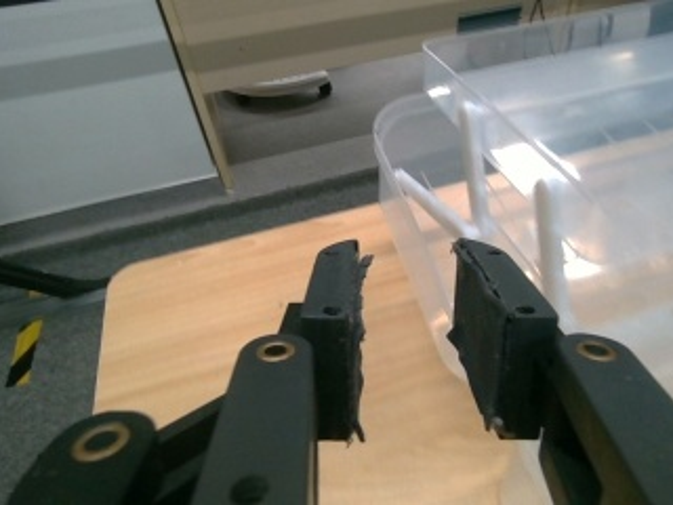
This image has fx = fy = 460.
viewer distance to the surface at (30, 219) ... 1.36 metres
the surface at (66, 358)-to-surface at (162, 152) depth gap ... 0.25 metres
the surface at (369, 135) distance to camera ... 1.64 metres
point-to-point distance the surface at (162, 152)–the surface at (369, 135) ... 0.70 metres
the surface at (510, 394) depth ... 0.08 metres
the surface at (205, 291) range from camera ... 0.39 metres
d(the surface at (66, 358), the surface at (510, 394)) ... 1.22 metres
